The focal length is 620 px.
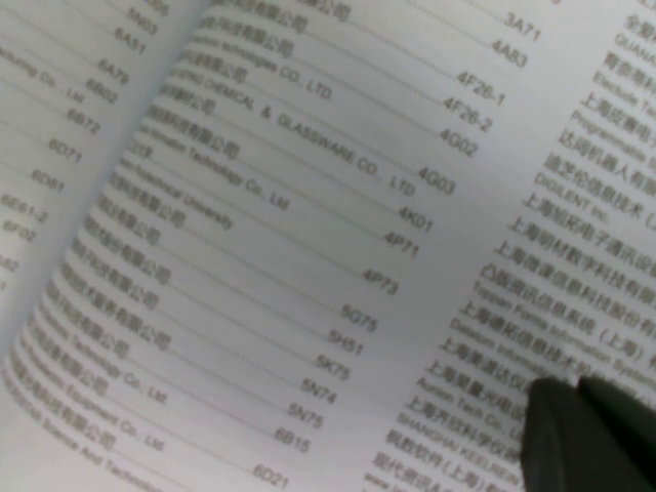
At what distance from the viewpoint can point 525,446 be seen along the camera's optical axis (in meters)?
0.119

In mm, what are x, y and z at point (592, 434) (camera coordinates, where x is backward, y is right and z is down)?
(-94, 40, 26)

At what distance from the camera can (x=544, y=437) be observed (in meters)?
0.105

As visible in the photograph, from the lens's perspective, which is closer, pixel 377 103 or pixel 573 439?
pixel 573 439

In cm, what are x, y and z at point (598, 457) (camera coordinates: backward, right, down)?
(-8.7, 3.8, 2.8)

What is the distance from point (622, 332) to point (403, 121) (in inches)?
2.40

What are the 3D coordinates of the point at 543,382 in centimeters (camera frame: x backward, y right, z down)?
(-11.5, 4.0, 2.3)

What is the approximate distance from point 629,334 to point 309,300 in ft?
0.211

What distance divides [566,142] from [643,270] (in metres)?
0.030

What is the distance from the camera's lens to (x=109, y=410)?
0.132 meters

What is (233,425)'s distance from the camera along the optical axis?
0.424ft

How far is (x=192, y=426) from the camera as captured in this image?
13.0cm

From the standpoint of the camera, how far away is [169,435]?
130 mm

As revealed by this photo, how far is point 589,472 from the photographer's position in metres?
0.084

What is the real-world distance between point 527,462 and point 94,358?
90mm

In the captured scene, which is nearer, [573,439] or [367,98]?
[573,439]

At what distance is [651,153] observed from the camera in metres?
0.125

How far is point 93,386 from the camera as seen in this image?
13.3cm

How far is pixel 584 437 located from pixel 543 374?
0.110ft

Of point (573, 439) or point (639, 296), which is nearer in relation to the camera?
point (573, 439)
